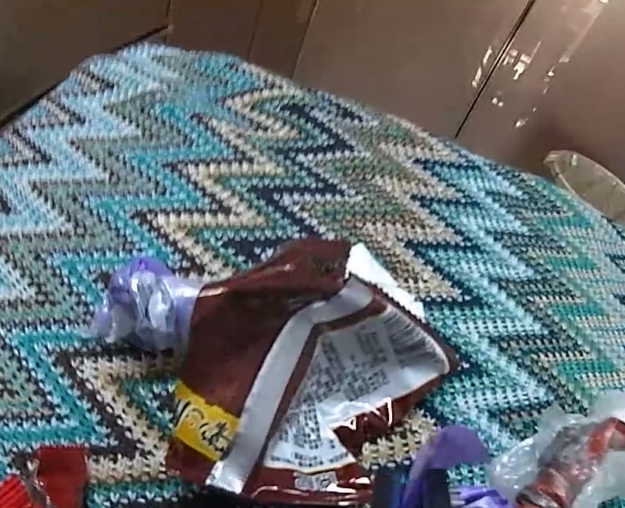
From the lens, the small purple wad seen at (x=146, y=304) is about 0.155 m away.
From the lens, the lined waste basket seen at (x=599, y=192) is about 0.938 m away.
From the lens, the brown snack bag seen at (x=295, y=374) is about 0.148 m away.
From the lens, the point at (x=481, y=123) is about 1.092 m away.
From the lens, the point at (x=476, y=275) is about 0.247 m away.
From the lens, the point at (x=227, y=148) is about 0.275 m away.
The point at (x=542, y=308) and the point at (x=613, y=159) differ in depth, and the closer of them is the point at (x=542, y=308).
The small purple wad seen at (x=146, y=304) lies at a distance from the brown snack bag seen at (x=295, y=374) of about 0.058 m.
